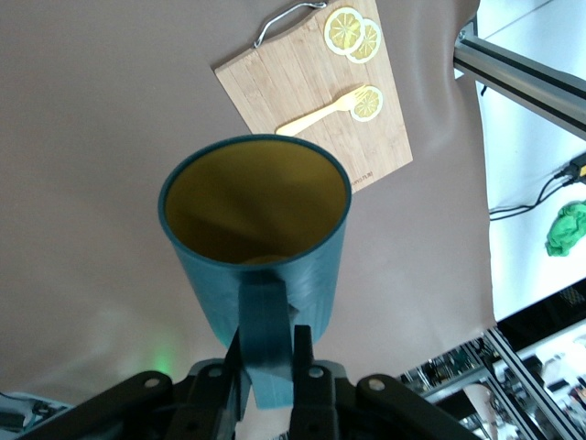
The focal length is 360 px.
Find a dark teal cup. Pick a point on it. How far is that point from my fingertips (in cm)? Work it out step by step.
Where the fingertips would meet: at (273, 358), depth ~ 16.4 cm
Dark teal cup: at (253, 208), depth ~ 20.8 cm
Ahead = object depth - fingertip depth = 20.8 - 16.4 = 4.4 cm
Right of the fingertips ~ -1.5 cm
Down from the fingertips ~ -7.1 cm
Total distance = sqrt(ahead**2 + right**2 + down**2) = sqrt(4.4**2 + (-1.5)**2 + (-7.1)**2) = 8.5 cm
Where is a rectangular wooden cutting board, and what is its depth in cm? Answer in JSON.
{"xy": [279, 82], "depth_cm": 51.2}
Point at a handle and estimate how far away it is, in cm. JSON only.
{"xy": [257, 41], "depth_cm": 47.6}
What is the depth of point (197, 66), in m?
0.482
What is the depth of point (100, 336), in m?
0.780
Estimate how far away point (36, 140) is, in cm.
48.3
